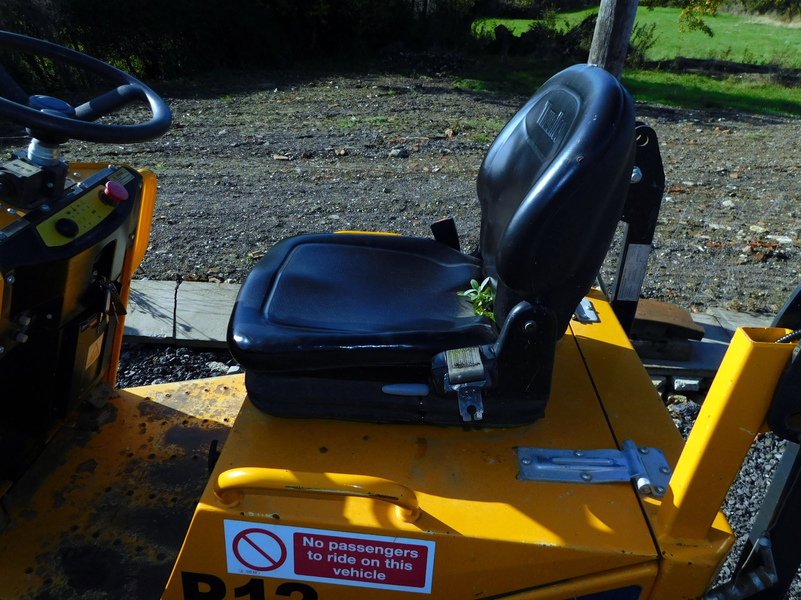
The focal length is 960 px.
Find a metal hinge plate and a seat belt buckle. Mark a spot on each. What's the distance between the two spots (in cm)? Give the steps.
Metal hinge plate: at (597, 466), depth ~ 147.7 cm
Seat belt buckle: at (467, 381), depth ~ 147.0 cm
Gap in the image plane ~ 23.9 cm
Depth gap = 147.7 - 147.0 = 0.7 cm
Total distance = sqrt(gap in the image plane**2 + depth gap**2) = sqrt(23.9**2 + 0.7**2) = 23.9 cm
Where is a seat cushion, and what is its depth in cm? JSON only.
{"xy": [356, 303], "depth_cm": 169.3}
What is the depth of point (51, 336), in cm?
168.4
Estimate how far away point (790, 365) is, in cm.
125.4
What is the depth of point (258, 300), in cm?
166.5
